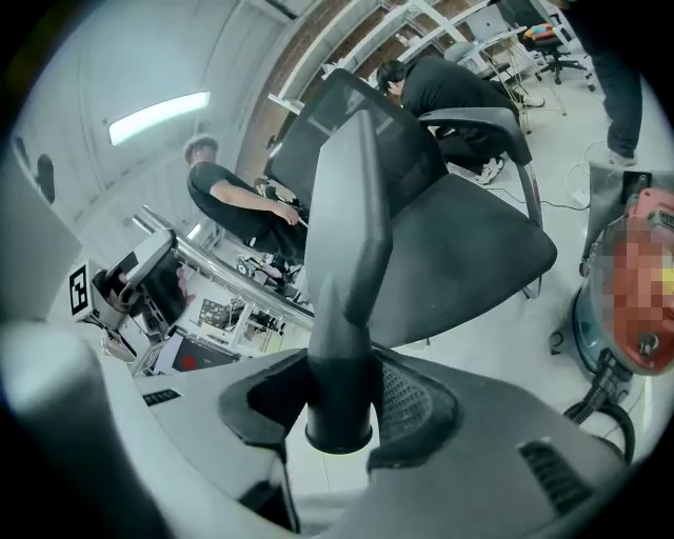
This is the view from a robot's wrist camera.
Question: closer to camera: point [206, 291] or point [280, 239]?
Answer: point [280, 239]

Question: What is the distance between point [224, 312] and point [206, 291], measured point to point in m? Digits only.
Answer: 3.775

Question: I'd like to know the distance between point [414, 180] and point [280, 239]. I need it in m. Digits only.
Answer: 0.893

Question: Roughly how far is point [435, 163] from point [301, 236] in the actual scene in m? Digits only.
Answer: 0.913

Question: Looking at this photo, what's the depth of point [435, 163] in m? Digits only.
Answer: 0.415

Question: Point [414, 180]: less than 0.2 metres from camera? Write 1 for yes and 0 for no.
Answer: 0

